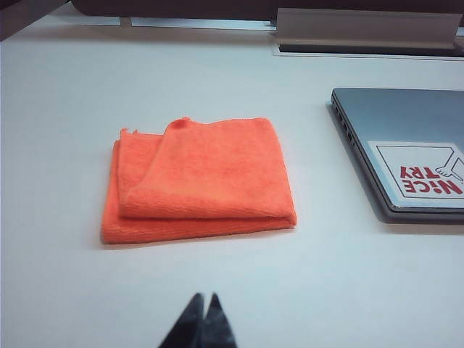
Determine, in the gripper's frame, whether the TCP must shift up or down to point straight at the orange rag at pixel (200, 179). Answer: Down.
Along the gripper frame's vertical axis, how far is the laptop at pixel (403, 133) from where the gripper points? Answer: 5.5 cm down.
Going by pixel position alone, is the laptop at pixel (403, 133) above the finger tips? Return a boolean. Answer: True.
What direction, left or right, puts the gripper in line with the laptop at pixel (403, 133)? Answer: Right.
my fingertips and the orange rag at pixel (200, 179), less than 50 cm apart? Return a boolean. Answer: True
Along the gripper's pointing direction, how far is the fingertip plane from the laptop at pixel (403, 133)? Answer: 27.0 cm.
